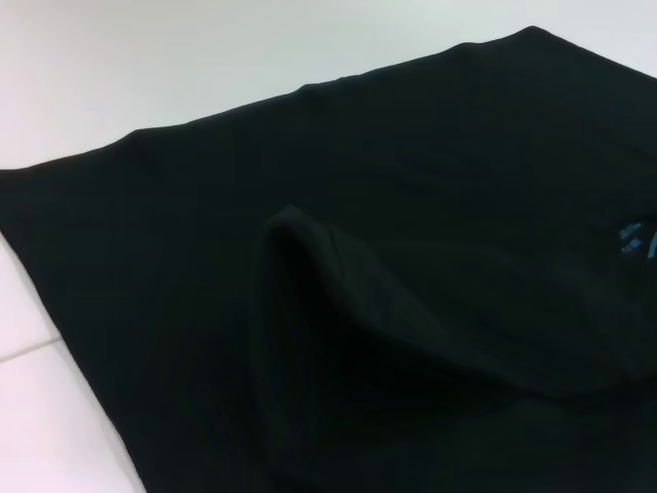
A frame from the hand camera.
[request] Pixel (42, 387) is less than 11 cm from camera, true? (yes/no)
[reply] No
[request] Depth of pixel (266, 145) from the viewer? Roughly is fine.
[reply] 44 cm
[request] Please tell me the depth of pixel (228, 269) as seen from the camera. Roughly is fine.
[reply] 34 cm
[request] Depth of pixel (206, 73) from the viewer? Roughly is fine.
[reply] 54 cm
